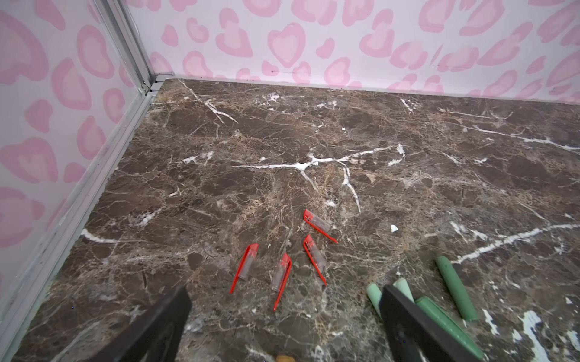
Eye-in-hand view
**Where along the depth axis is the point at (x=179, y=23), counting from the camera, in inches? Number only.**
14.6

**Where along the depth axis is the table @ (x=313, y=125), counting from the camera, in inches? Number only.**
13.9

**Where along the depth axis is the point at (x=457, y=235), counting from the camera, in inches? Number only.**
10.1

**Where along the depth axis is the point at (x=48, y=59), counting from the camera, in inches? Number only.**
10.4

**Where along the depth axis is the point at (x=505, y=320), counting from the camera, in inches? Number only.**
8.2

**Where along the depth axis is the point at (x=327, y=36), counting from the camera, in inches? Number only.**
15.3

